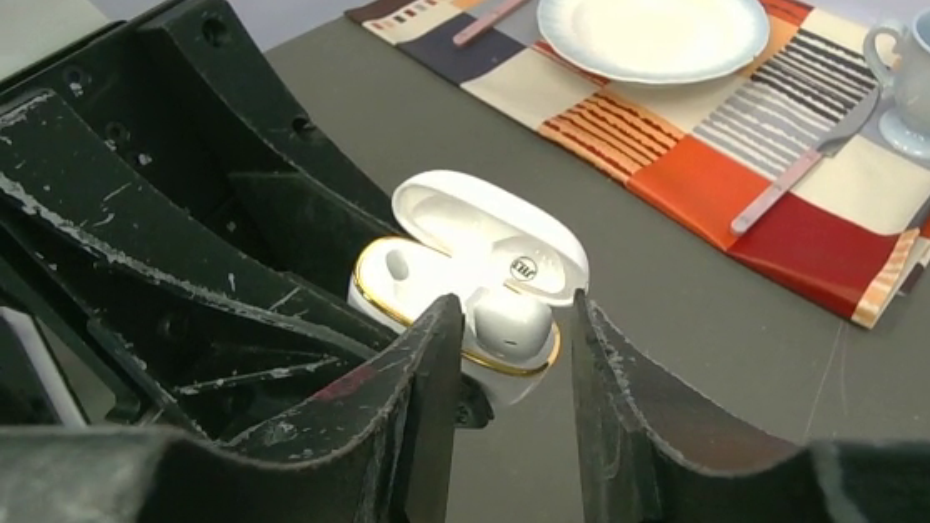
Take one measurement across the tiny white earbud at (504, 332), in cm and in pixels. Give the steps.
True span: about 1.5 cm
Endpoints: (497, 356), (517, 294)
Span in the image = sqrt((517 - 497)^2 + (356 - 294)^2) = 65 px
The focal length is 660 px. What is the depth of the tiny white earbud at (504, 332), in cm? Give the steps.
Depth = focal length * true span / span in the image = 660 * 1.5 / 65 = 15.2 cm
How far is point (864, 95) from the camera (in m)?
0.576
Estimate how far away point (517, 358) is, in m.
0.153
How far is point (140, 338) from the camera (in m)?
0.155
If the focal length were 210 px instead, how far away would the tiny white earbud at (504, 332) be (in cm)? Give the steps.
Depth = focal length * true span / span in the image = 210 * 1.5 / 65 = 4.8 cm
